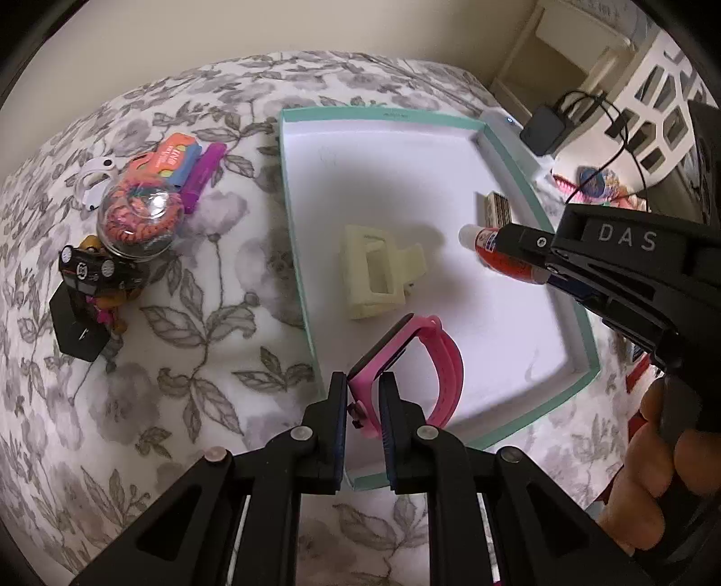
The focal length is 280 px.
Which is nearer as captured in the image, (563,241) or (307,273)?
(563,241)

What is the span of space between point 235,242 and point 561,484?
34.9 cm

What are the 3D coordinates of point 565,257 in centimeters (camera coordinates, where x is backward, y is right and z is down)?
(-7.3, 6.9, -1.8)

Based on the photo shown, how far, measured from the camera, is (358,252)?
159 mm

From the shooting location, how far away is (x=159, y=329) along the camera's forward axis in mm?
156

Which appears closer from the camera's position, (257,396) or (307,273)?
(257,396)

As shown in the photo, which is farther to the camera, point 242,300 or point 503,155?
point 503,155

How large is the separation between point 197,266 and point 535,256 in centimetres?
21.0

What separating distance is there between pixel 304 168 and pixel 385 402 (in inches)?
7.83

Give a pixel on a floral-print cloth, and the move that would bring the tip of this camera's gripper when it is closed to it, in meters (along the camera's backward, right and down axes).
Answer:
(189, 361), offset (-0.024, -0.110, -0.001)

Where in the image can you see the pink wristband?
(424, 361)

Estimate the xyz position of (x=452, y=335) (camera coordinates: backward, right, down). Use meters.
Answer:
(-0.187, 0.065, 0.018)

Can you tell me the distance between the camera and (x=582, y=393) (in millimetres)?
197

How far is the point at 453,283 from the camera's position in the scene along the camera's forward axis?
19.9 cm

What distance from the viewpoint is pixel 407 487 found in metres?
0.063

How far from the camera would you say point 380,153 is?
229 millimetres

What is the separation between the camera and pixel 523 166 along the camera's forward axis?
271 mm

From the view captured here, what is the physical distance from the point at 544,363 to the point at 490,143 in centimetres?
24.3

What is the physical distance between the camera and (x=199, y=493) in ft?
0.166
